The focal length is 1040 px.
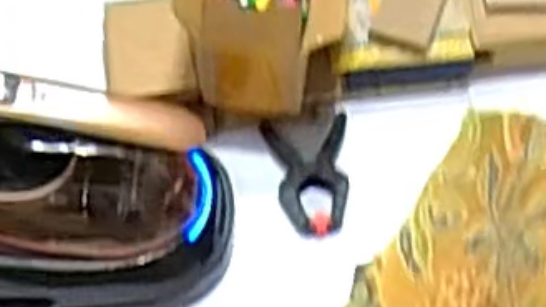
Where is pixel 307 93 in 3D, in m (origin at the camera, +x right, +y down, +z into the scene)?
(0.030, -0.051, 0.876)

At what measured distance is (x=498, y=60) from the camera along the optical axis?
89.9cm

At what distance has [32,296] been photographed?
2.529 ft

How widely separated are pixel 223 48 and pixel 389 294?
1.940ft

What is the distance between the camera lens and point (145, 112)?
719 mm

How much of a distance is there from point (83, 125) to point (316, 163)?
8.93 inches

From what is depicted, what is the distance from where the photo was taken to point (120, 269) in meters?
0.791

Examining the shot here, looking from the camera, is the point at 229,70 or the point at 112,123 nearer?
the point at 112,123

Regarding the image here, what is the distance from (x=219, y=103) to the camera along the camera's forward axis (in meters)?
0.841

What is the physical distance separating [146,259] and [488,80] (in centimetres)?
33.6

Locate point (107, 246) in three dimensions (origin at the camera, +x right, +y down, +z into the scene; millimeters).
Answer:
(-123, 69, 774)

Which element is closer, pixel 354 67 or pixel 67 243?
pixel 67 243

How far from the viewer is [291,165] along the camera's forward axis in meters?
0.865

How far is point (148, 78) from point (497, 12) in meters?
0.302

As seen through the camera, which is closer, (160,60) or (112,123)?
(112,123)

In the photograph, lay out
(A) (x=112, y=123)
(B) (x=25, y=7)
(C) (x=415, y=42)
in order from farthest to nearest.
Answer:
(B) (x=25, y=7) > (C) (x=415, y=42) > (A) (x=112, y=123)

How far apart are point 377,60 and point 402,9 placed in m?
0.050

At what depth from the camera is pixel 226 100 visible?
839 mm

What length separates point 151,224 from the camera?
2.584 ft

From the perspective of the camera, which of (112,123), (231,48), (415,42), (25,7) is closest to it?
(112,123)

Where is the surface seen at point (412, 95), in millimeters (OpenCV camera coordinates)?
(124, -52, 921)

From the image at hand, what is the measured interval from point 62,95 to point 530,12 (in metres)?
0.414

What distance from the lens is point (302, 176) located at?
85.5 cm
